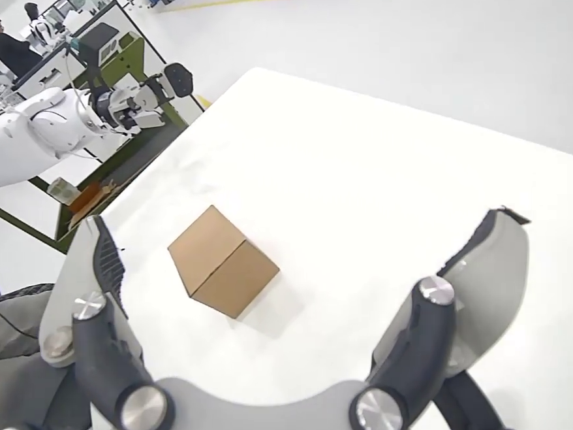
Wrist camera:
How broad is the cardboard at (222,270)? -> 0.115 metres.
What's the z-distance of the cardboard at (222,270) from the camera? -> 0.332 metres.
